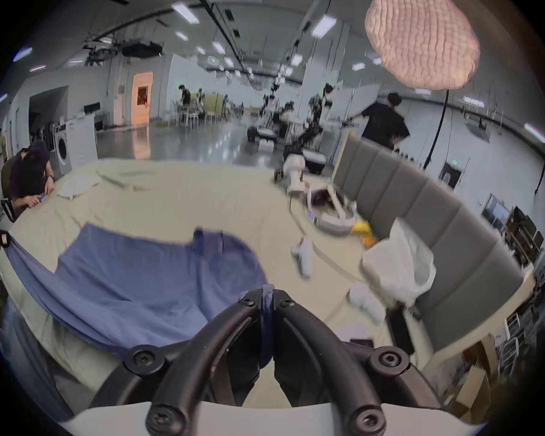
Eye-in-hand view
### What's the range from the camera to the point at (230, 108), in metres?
5.59

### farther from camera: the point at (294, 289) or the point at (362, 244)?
point at (362, 244)

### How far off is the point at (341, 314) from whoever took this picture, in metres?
0.36

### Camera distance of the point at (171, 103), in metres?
4.74

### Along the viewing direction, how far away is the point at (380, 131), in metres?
1.70

